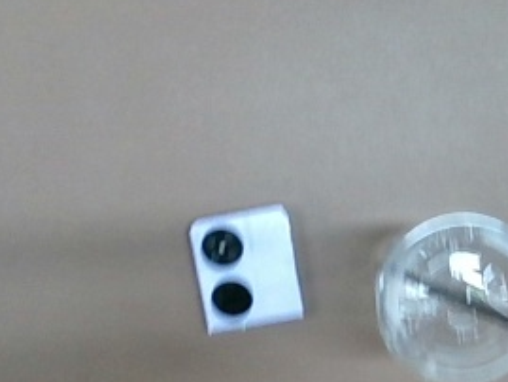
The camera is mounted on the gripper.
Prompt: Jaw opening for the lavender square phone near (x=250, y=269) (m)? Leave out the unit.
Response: 0.077

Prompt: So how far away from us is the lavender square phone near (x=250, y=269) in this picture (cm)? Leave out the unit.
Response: 56.3

